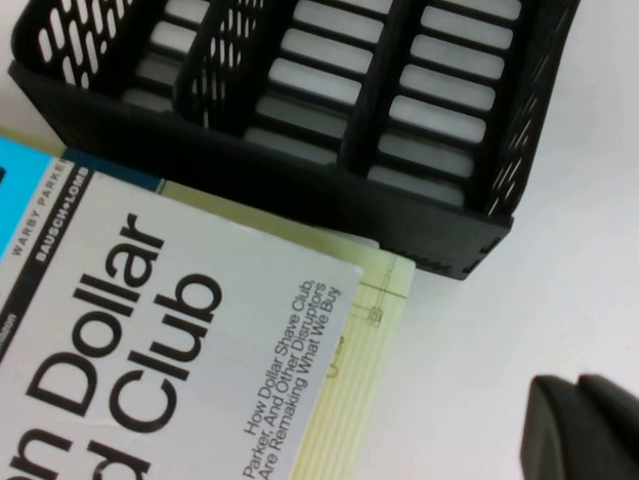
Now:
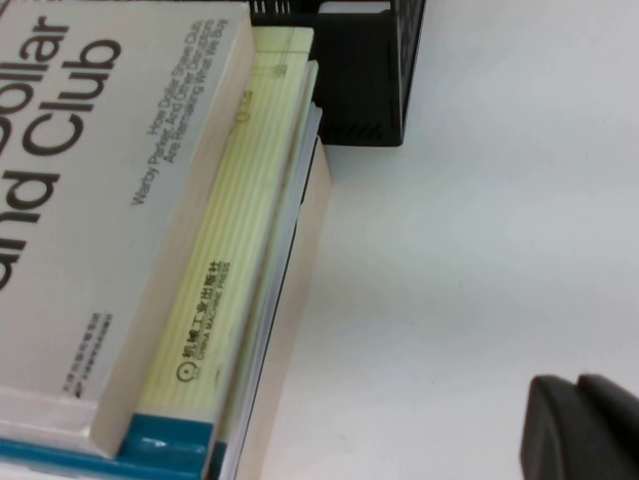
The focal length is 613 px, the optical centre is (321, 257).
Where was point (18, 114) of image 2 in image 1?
[104, 361]
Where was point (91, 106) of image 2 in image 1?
[187, 372]
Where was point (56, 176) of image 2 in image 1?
[147, 466]
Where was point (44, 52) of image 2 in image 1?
[134, 273]
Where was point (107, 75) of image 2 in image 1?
[204, 330]
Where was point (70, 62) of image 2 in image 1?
[164, 297]
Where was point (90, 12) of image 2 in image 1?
[187, 223]
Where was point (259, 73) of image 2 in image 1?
[353, 313]
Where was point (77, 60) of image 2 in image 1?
[172, 296]
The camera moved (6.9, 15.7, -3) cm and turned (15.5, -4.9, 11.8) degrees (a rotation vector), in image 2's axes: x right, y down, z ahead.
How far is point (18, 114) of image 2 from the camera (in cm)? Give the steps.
In image 1: (104, 361)
Lens distortion: small
Without the rotation = (104, 361) rotated by (-15.5, 4.9, -11.8) degrees = (189, 580)
Disparity in y = 580 − 114 = 466 px
Pixels from centre = 580 − 257 = 323 px
Depth = (focal length × move down − pixels from centre × move ahead) / disparity = (613 × 15.7 − 323 × (-3)) / 466 = (9624.1 − (-969)) / 466 = 10593.1 / 466 = 22.7 cm
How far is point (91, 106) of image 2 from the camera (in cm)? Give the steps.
In image 1: (187, 372)
Lens distortion: small
Without the rotation = (187, 372) rotated by (-15.5, 4.9, -11.8) degrees = (277, 576)
Disparity in y = 576 − 106 = 470 px
Pixels from centre = 576 − 257 = 319 px
Depth = (focal length × move down − pixels from centre × move ahead) / disparity = (613 × 15.7 − 319 × (-3)) / 470 = (9624.1 − (-957)) / 470 = 10581.1 / 470 = 22.5 cm
